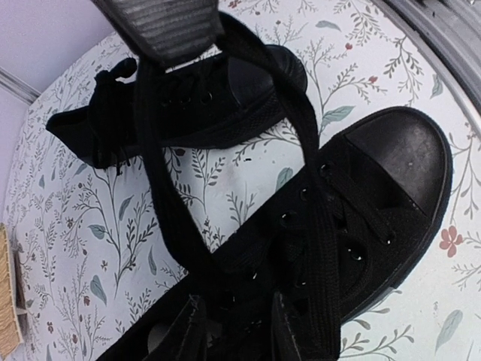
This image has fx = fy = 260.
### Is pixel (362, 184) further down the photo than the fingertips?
No.

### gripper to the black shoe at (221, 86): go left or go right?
Left for the black shoe at (221, 86).

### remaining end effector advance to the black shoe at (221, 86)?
About 11.9 centimetres along the axis.

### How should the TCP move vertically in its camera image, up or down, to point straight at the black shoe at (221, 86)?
Up, in its own frame.

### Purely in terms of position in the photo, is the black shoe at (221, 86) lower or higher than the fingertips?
In the photo, the black shoe at (221, 86) appears higher than the fingertips.

